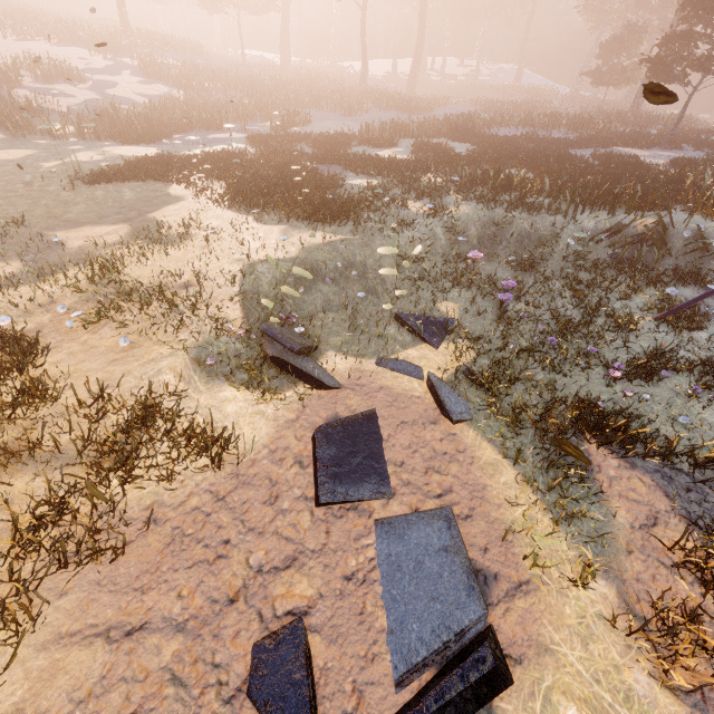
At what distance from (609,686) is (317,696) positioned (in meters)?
2.95

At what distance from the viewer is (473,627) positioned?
3893mm

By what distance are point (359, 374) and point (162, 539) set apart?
4.16m

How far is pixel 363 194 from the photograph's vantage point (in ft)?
40.4

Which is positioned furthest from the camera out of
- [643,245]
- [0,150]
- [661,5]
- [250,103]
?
[661,5]

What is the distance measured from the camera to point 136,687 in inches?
133

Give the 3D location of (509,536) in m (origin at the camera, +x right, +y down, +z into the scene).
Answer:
(2.03, 2.39, 4.76)

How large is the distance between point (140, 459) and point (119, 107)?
3003 centimetres

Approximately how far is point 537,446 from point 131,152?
22876mm

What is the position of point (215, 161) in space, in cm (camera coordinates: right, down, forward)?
(-631, -875, 1596)

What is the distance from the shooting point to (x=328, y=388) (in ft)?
22.0

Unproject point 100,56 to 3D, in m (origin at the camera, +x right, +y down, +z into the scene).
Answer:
(-24.25, -28.48, 33.81)

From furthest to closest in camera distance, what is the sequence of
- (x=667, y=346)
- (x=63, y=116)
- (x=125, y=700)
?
(x=63, y=116) > (x=667, y=346) > (x=125, y=700)

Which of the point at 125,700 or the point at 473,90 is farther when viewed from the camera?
the point at 473,90

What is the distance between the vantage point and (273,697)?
3428 millimetres

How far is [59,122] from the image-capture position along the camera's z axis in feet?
68.3

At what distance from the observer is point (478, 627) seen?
12.8ft

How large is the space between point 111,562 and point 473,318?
8.20 meters

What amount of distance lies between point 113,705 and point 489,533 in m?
4.34

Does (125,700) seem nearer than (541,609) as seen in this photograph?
Yes

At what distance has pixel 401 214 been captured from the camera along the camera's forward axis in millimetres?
11781

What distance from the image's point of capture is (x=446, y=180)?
15.6 m

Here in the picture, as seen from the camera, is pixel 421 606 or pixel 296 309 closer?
pixel 421 606
